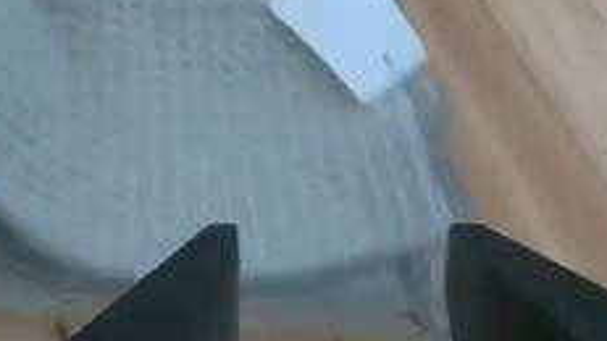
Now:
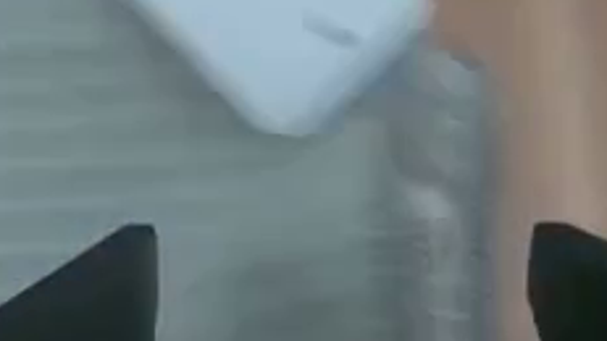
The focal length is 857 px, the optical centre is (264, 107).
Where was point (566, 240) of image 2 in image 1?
on the gripper
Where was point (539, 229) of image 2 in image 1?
on the gripper
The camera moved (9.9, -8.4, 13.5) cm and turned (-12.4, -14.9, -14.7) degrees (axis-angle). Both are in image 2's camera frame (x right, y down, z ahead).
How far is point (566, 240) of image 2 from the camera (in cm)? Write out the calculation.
Same point in image 1: it moves with the camera, so can't triangulate
Depth by eye ≈ 9.8 cm
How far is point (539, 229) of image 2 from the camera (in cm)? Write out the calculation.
Same point in image 1: it moves with the camera, so can't triangulate
Depth by eye ≈ 10.4 cm
